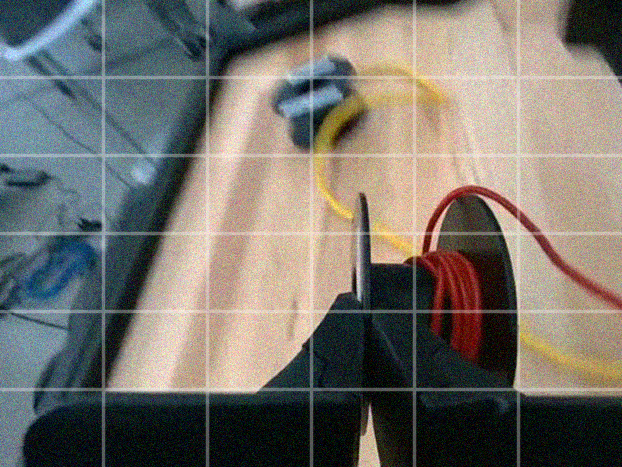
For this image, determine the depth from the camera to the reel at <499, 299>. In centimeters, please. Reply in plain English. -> It's about 11 centimeters away.
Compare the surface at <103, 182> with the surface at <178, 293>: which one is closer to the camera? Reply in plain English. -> The surface at <178, 293>, by the look of it.
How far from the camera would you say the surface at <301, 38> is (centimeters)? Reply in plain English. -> The camera is 43 centimeters from the surface at <301, 38>.
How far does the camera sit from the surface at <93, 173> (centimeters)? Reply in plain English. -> About 207 centimeters.
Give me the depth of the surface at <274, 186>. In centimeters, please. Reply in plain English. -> I'd say 32 centimeters.
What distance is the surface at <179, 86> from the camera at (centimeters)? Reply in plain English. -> The depth is 224 centimeters.
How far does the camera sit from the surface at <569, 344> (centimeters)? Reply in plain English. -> About 18 centimeters from the camera.
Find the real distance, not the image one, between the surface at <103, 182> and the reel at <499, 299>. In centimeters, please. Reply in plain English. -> 214 centimeters or so.
